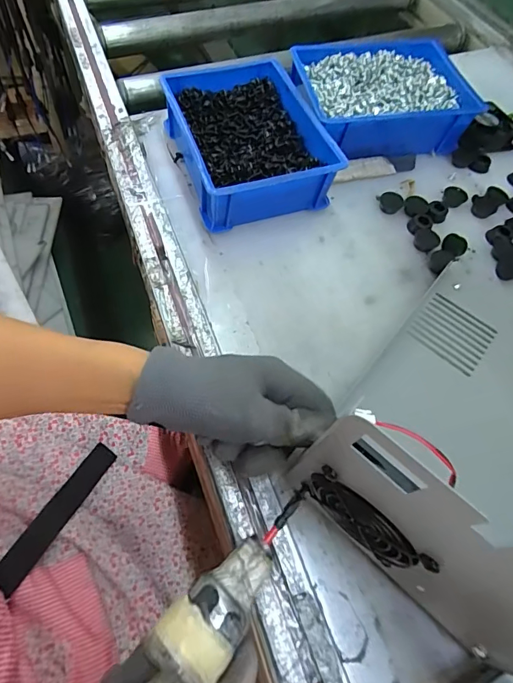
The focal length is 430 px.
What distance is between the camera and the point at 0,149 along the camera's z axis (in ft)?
3.27

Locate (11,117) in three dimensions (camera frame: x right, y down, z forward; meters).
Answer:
(-0.644, -0.589, 0.995)

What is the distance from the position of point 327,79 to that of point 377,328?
0.31m

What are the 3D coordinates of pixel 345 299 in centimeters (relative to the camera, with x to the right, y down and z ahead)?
(8.3, -4.4, 42.4)

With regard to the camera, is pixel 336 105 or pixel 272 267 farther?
pixel 336 105

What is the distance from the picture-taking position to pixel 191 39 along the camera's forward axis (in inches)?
25.92

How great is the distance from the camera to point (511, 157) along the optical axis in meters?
0.53

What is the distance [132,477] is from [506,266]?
43.1cm

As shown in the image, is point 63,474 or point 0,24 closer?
point 63,474

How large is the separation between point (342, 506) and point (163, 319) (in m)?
0.21

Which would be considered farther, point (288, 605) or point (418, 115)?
point (418, 115)

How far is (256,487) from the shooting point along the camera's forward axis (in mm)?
340

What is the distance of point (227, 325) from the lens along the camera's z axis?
1.297 ft

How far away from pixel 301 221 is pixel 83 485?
1.116 feet

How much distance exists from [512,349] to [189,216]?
32.4 centimetres

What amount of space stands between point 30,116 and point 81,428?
98.8 centimetres

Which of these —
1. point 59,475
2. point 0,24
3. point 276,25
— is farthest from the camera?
point 0,24

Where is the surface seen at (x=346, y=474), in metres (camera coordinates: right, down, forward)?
(0.047, 0.070, 0.255)

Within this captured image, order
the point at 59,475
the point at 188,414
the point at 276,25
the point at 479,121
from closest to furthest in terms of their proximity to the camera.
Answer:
the point at 188,414 → the point at 59,475 → the point at 479,121 → the point at 276,25

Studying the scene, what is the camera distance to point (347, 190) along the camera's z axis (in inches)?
18.95

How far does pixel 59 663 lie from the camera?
0.34 metres

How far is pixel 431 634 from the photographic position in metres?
0.32

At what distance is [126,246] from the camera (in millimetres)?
1282
